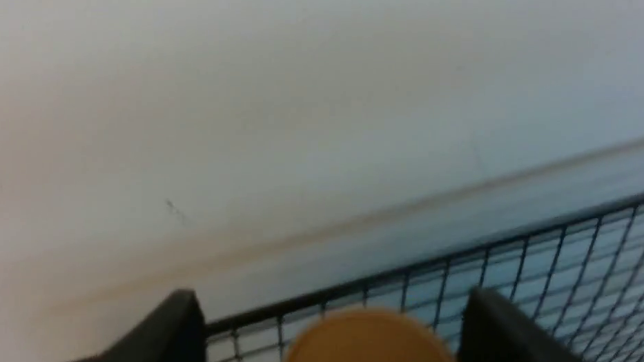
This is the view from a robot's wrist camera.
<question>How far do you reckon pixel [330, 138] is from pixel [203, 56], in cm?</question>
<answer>5.6 cm</answer>
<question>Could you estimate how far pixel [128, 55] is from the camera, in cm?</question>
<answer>16.0 cm</answer>
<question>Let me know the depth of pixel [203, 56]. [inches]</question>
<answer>6.6 in</answer>
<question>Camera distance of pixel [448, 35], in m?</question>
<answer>0.193 m</answer>
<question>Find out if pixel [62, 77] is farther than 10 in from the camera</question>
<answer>no</answer>
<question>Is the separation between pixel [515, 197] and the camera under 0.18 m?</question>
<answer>no</answer>
